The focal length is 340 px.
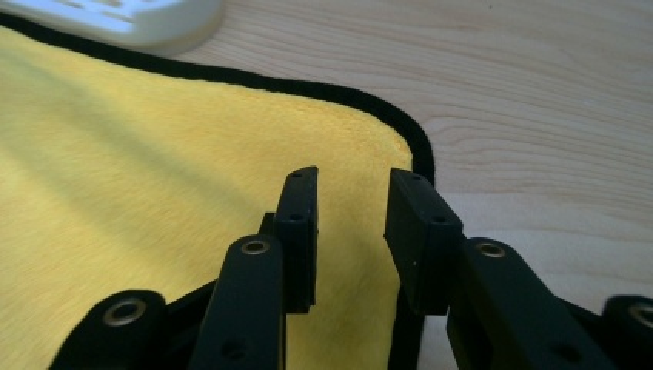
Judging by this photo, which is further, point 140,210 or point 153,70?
point 153,70

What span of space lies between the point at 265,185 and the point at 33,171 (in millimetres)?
90

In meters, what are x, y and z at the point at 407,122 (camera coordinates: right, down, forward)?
(0.036, -0.028, 0.149)

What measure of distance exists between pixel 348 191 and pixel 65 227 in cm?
10.4

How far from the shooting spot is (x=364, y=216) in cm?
12.7

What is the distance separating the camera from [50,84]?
149 mm

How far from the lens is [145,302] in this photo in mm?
59

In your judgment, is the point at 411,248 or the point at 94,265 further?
the point at 94,265

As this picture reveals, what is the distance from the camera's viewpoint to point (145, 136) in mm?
139

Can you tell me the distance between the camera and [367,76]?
160mm

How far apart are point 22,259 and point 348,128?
0.420 ft

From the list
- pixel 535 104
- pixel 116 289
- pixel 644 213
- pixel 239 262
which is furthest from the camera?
pixel 535 104

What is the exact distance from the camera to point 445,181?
13.6 cm

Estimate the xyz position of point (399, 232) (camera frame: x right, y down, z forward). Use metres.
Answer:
(0.020, 0.013, 0.090)

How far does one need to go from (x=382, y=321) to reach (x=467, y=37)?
151mm

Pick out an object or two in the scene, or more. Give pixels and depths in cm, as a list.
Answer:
- cloth [116,154]: 13.4 cm

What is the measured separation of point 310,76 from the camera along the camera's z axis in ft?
0.520

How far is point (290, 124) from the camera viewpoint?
0.145 m
